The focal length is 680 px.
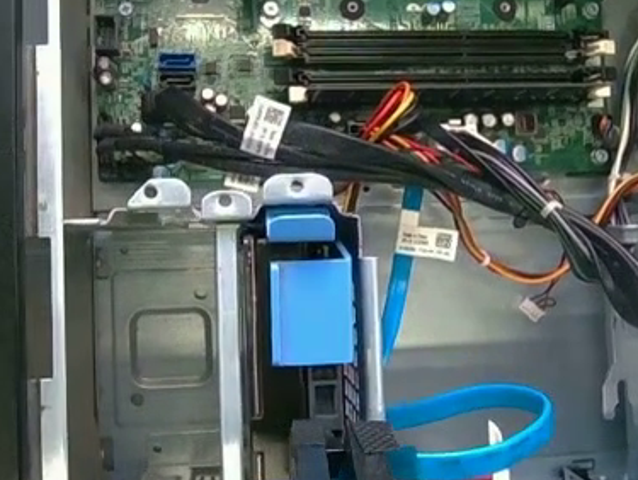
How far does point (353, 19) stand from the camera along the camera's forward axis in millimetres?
313

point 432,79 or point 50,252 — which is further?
point 432,79

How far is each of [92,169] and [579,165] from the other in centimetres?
23.0

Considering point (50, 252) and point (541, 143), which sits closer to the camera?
point (50, 252)

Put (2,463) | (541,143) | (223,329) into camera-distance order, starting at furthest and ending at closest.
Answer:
(541,143), (223,329), (2,463)

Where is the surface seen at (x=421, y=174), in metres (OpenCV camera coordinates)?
(0.038, -0.025, 0.255)

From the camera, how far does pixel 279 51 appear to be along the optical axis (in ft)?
0.956

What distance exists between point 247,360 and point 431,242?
126 millimetres

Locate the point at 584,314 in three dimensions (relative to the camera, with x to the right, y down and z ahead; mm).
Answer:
(133, 37, 346)

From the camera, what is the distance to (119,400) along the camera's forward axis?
0.314 metres

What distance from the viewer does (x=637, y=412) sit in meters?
0.290

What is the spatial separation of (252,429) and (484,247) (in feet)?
0.629

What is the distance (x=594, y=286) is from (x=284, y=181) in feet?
0.762

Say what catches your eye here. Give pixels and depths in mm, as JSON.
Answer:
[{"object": "disk", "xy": [308, 308], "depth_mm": 171}]

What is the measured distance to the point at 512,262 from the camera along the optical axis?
0.335 meters

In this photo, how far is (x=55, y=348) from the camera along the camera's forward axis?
6.05 inches

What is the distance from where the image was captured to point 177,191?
0.546ft

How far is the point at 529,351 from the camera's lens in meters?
0.343
